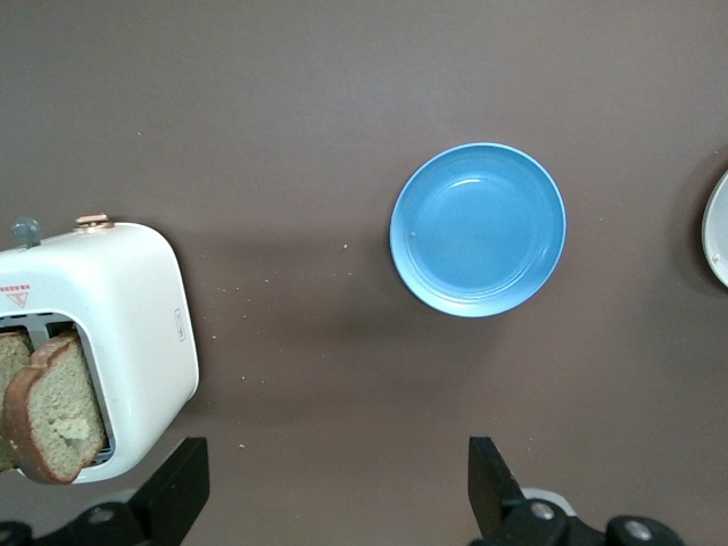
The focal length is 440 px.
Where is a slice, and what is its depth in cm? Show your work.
Pixel: (54, 425)
Edge pixels: (33, 354), (69, 482)
Span in pixels = √((69 − 33)² + (482 − 354)²) = 133 px
Actual span ≈ 10.7 cm
Distance = focal length × actual span ÷ span in pixels = 440 × 10.7 ÷ 133 = 35.4 cm
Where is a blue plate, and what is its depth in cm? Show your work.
Pixel: (479, 228)
Edge pixels: (390, 230), (564, 230)
Span in pixels = 564 − 390 = 174 px
Actual span ≈ 19.5 cm
Distance = focal length × actual span ÷ span in pixels = 440 × 19.5 ÷ 174 = 49.3 cm
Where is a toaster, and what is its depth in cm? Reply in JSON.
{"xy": [105, 279], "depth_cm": 37.4}
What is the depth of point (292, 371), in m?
0.56
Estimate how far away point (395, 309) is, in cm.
54.1
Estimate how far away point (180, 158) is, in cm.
48.8
